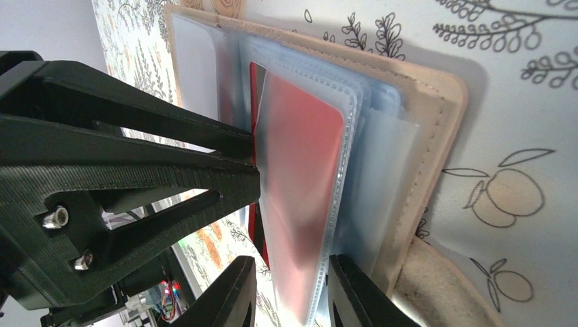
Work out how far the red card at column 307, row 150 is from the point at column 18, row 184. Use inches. About 2.9 in.
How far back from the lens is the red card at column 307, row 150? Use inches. I'd estimate 3.4 in.
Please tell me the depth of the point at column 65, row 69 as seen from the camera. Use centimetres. I'd estimate 10.3 cm.
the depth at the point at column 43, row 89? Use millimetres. It's roughly 98 mm from the lens.
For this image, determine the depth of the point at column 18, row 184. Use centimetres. Approximately 7.2 cm.
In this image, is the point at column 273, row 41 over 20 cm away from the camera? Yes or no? no
